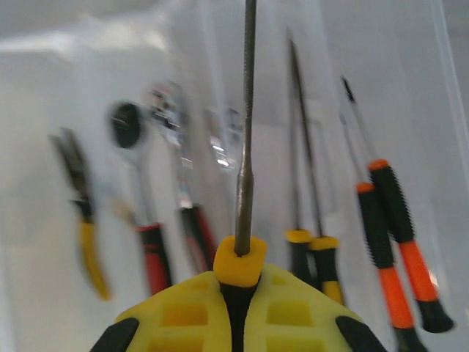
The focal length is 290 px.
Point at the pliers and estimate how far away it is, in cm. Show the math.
Location: (67, 147)
Edge pixels: (62, 129), (107, 299)
Size in pixels = √((107 − 62)² + (299 − 129)²) = 176 px
True size ≈ 16.5 cm
Depth = focal length × true size ÷ size in pixels = 290 × 16.5 ÷ 176 = 27.2 cm
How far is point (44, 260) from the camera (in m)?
0.272
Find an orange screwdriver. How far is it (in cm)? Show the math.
Location: (437, 322)
Edge pixels: (382, 208), (405, 199)
Size in pixels = √((405 − 382)² + (208 − 199)²) = 25 px
True size ≈ 1.3 cm
Depth = focal length × true size ÷ size in pixels = 290 × 1.3 ÷ 25 = 15.1 cm
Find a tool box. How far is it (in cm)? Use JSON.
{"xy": [64, 73], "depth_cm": 27.6}
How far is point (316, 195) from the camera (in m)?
0.273
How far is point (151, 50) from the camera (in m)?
0.276
